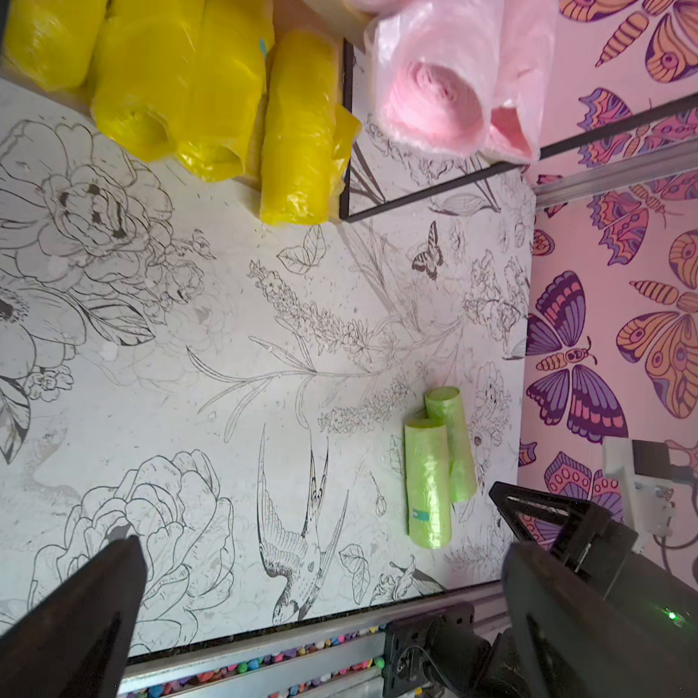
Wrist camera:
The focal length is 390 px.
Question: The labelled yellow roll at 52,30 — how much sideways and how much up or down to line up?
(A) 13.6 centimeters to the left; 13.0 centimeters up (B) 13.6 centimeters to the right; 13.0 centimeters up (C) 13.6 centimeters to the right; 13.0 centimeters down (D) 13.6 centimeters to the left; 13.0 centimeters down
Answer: (A) 13.6 centimeters to the left; 13.0 centimeters up

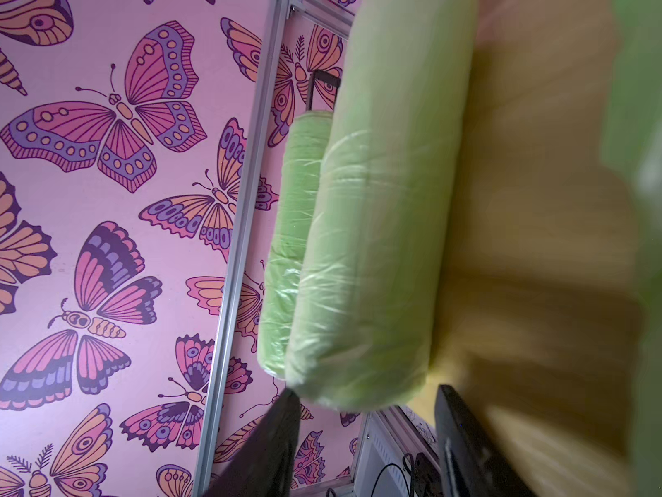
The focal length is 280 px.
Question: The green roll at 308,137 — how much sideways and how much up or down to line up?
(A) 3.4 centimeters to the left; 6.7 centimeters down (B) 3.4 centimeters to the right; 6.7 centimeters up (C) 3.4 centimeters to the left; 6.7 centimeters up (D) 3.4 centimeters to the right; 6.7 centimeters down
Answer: (C) 3.4 centimeters to the left; 6.7 centimeters up

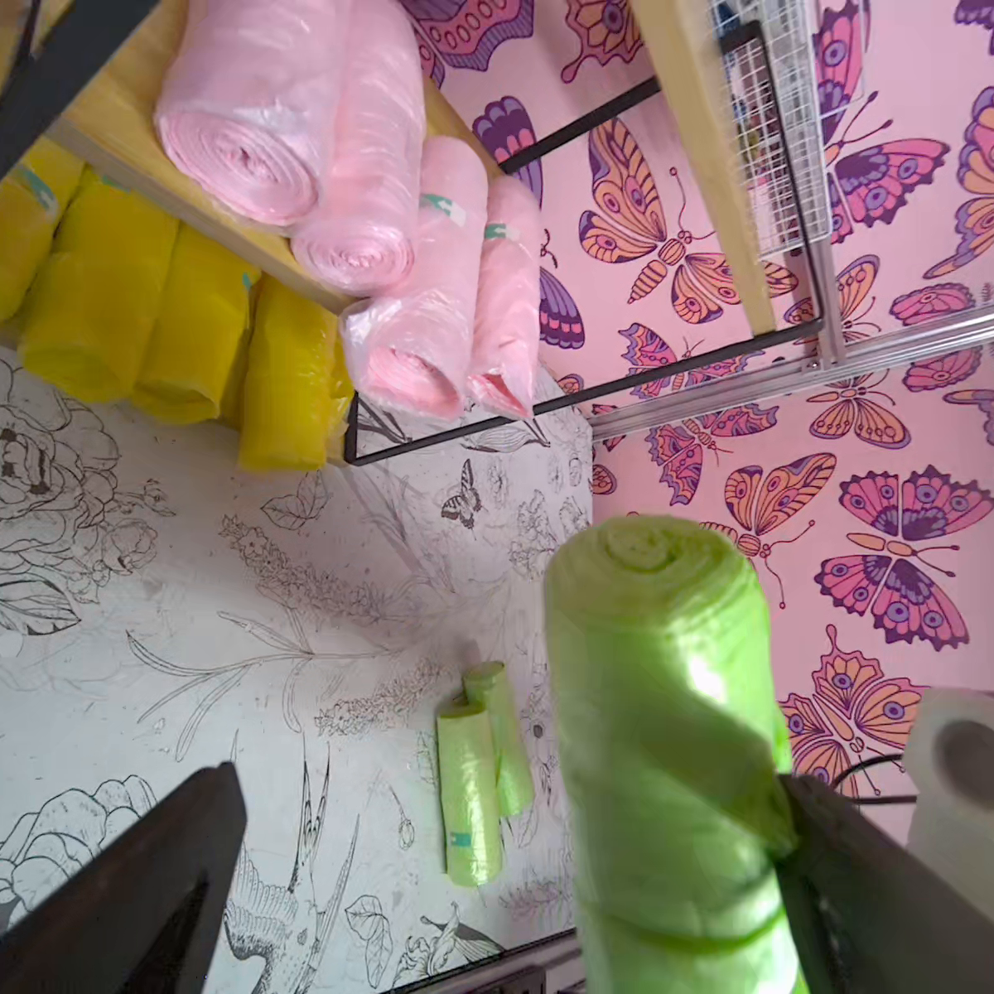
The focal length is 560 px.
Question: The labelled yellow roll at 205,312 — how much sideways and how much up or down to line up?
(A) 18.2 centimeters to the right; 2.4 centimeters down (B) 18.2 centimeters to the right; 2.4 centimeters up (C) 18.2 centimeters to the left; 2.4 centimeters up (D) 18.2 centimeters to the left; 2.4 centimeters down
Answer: (C) 18.2 centimeters to the left; 2.4 centimeters up

